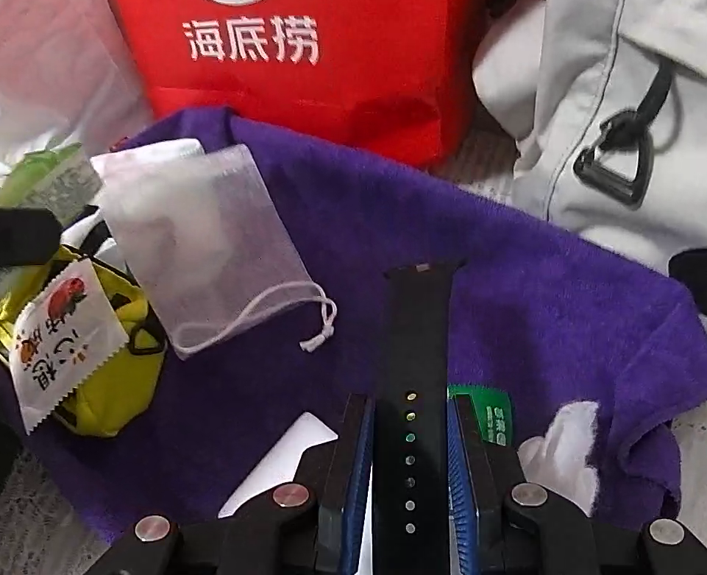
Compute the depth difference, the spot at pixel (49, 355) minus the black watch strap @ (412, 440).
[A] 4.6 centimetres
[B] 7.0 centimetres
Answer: A
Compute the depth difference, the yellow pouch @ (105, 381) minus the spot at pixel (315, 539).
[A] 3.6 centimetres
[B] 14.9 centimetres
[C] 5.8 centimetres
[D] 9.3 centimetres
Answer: D
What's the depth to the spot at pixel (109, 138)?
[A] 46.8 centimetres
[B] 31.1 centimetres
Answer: B
